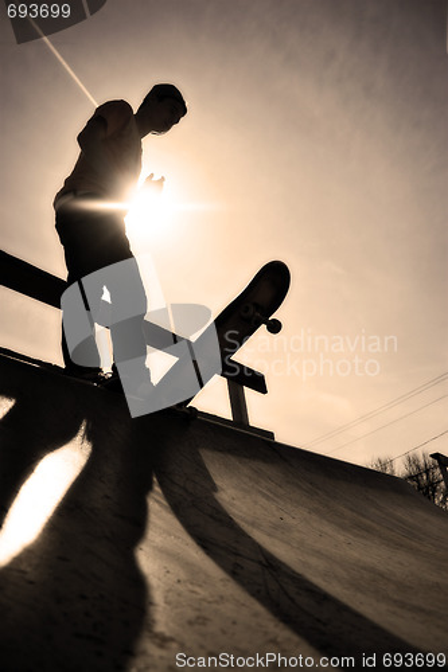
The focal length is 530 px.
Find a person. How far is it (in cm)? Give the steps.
Pixel: (105, 226)
Opposite edges: (94, 379), (121, 102)
Span in the image = sqrt((121 - 94)**2 + (379 - 102)**2) = 278 px
Real span ~ 120.2 cm
Distance = focal length * real span / span in the image = 530 * 120.2 / 278 = 229.2 cm
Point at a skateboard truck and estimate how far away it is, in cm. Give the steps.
Pixel: (260, 317)
Opposite edges: (241, 308), (280, 329)
Span in the image = sqrt((280 - 241)**2 + (329 - 308)**2) = 44 px
Real span ~ 18.3 cm
Distance = focal length * real span / span in the image = 530 * 18.3 / 44 = 220.4 cm
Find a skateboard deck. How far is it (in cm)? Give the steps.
Pixel: (225, 336)
Opposite edges: (151, 411), (288, 269)
Span in the image = sqrt((288 - 151)**2 + (411 - 269)**2) = 197 px
Real span ~ 81.2 cm
Distance = focal length * real span / span in the image = 530 * 81.2 / 197 = 218.5 cm
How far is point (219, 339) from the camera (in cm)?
214.5
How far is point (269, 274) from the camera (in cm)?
217.0
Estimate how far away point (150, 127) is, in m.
2.490
